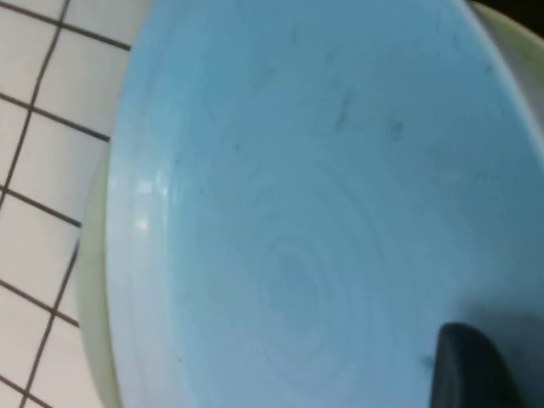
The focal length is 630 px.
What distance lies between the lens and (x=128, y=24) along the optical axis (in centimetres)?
31.9

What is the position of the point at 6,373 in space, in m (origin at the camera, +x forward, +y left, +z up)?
(0.347, 0.145, -0.093)

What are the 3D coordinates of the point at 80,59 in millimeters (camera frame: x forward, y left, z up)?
(330, 101, 76)

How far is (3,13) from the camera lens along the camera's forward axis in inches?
13.75

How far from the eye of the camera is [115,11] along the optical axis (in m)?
0.32

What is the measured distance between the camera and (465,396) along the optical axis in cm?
8.8

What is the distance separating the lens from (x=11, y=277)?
0.35 metres

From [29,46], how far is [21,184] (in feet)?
0.25

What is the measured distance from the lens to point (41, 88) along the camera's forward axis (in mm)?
339

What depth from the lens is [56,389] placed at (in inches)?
13.19

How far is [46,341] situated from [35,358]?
0.040 ft

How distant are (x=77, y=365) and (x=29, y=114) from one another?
0.447 ft

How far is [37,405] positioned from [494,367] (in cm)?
30.1

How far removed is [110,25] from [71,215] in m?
0.10

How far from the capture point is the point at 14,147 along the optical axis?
1.136ft

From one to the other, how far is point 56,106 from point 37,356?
0.13 m

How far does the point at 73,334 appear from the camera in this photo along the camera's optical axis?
33.2 cm

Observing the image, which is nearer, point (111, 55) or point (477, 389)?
point (477, 389)

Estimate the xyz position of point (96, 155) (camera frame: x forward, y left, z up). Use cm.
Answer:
(32.7, 9.1, 2.5)
